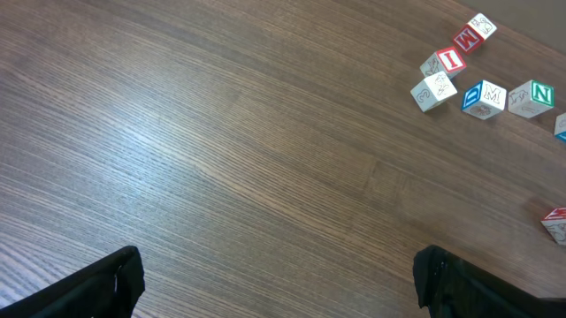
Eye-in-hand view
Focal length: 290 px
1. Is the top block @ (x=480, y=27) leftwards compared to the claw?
No
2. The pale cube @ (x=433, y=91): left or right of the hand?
right
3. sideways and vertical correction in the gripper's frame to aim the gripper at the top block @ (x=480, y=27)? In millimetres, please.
246 to the right / 64 up
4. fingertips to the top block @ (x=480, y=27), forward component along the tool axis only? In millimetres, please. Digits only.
321
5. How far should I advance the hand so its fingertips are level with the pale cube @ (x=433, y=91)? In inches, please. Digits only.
9.7
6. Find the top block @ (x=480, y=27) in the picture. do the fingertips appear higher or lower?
Lower
